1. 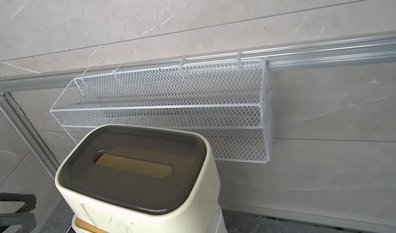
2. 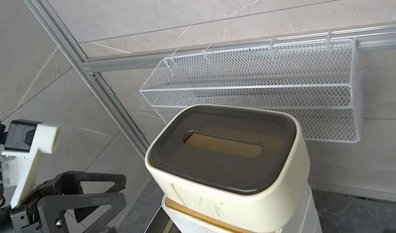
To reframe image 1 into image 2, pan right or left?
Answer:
left
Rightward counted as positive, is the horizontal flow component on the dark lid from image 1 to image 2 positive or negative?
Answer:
positive
